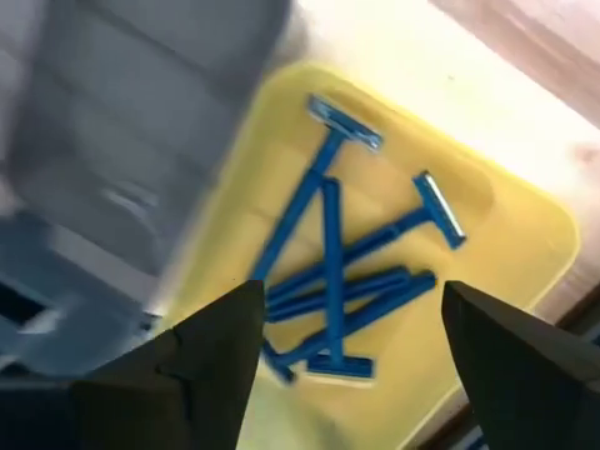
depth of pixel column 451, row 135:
19.7 cm.
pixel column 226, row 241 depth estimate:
23.7 cm.
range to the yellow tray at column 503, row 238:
21.0 cm.
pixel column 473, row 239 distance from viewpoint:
21.3 cm.
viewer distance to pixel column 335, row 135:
20.2 cm.
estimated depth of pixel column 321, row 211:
22.0 cm.
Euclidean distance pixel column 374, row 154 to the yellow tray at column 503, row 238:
8.1 cm.
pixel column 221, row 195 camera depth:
22.5 cm.
